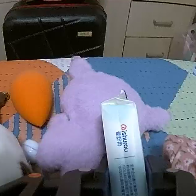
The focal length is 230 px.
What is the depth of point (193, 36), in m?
1.031
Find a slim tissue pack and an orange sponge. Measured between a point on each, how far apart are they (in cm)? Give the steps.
Slim tissue pack: pixel (124, 154), depth: about 12.9 cm
Orange sponge: pixel (33, 98), depth: about 18.3 cm
Offset in the image plane: about 8.4 cm
Depth offset = 18.3 - 12.9 = 5.4 cm
Total distance = sqrt(offset in the image plane^2 + depth offset^2) = sqrt(8.4^2 + 5.4^2) = 10.0 cm
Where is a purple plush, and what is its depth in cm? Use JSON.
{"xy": [87, 113], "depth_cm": 16.9}
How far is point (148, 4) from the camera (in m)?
0.954
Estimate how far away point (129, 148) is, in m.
0.130
